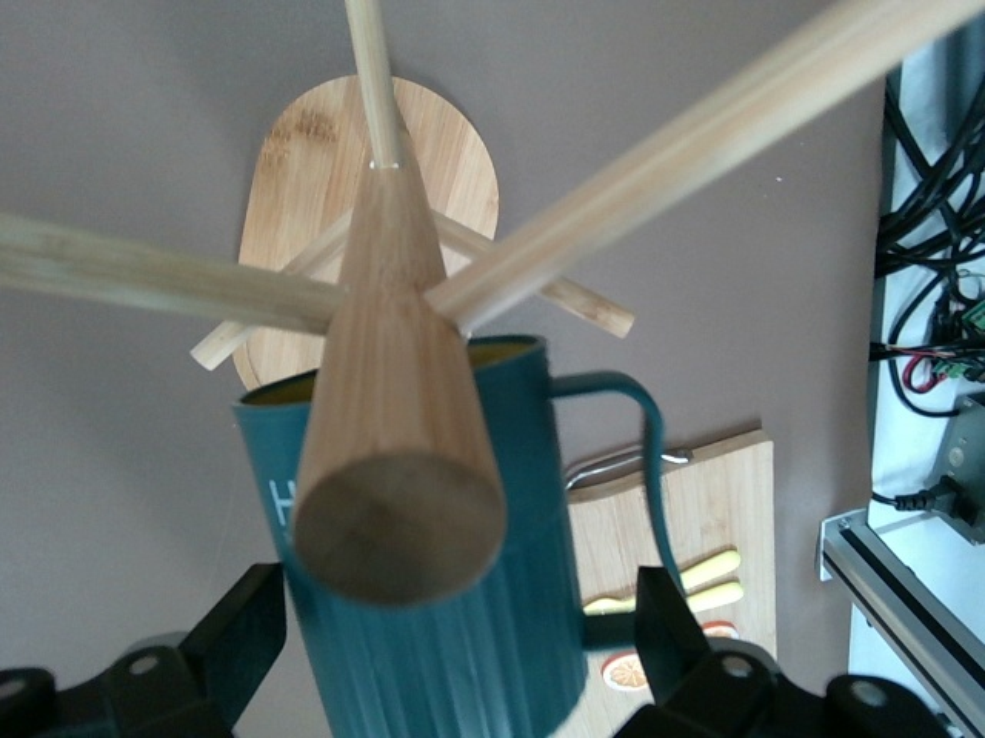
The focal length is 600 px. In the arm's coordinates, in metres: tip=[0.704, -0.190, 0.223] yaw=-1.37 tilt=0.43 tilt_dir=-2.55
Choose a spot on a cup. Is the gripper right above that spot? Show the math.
Cup: at (484, 661)
Spot straight below the gripper: (414, 307)
Gap right in the picture: about 0.002 m
Gap up in the picture: about 0.020 m, after correcting for the viewing angle (in raw pixels, the point is below the landing spot)
Picture right, in the arm's axes = (cos(yaw), sin(yaw)) = (cos(-1.37), sin(-1.37)) = (0.199, -0.980)
Picture up, in the arm's axes = (-sin(yaw), cos(yaw)) = (0.980, 0.199)
Move = gap right * picture right + gap up * picture up = 0.002 * (0.199, -0.980) + 0.020 * (0.980, 0.199) = (0.020, 0.002) m
New position = tip + move = (0.704, -0.190) + (0.020, 0.002) = (0.724, -0.188) m
Distance to move = sqrt(0.020^2 + 0.002^2) = 0.02010 m
Lined up (within 0.02 m)? 0.02010 >= 0.02, so no
